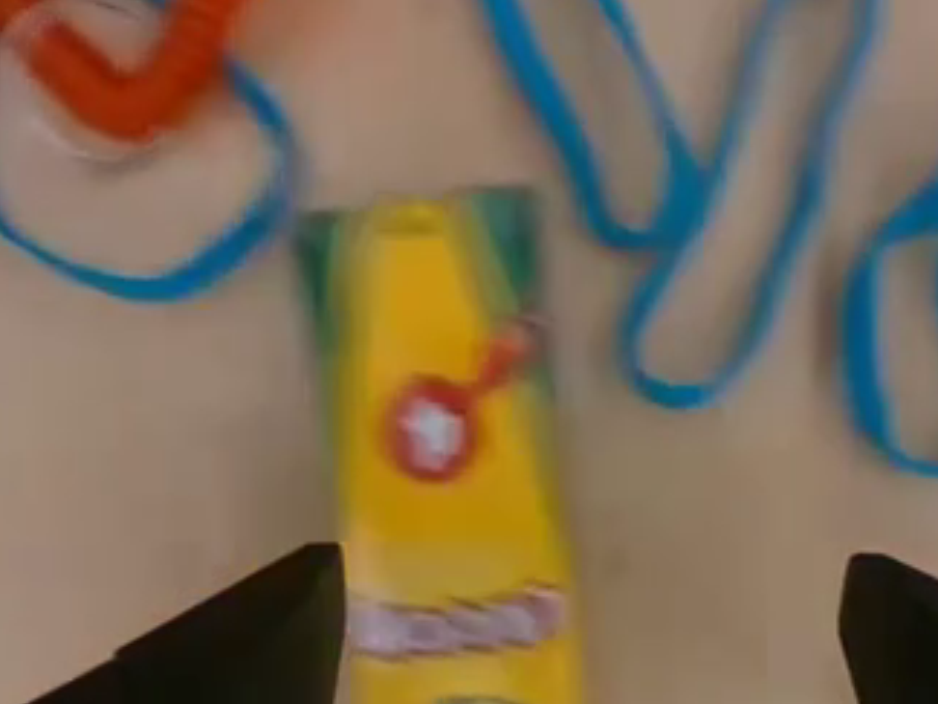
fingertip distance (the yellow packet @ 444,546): 2.2 cm
